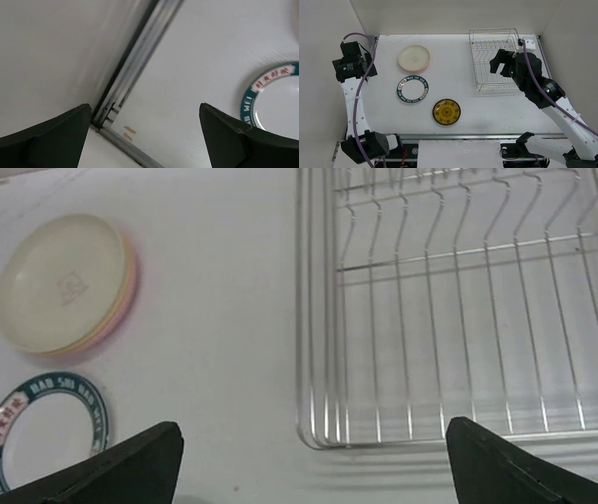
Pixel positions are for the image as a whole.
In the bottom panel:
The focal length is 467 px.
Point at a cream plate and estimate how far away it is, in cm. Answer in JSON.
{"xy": [64, 283], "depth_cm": 62.7}
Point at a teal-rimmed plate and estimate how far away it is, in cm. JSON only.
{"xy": [39, 430], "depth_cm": 56.9}
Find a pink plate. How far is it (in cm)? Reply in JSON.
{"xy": [127, 301], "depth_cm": 59.1}
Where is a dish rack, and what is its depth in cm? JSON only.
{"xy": [493, 296], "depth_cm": 48.1}
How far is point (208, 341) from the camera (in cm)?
55.6
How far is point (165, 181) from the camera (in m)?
0.661
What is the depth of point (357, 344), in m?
0.504
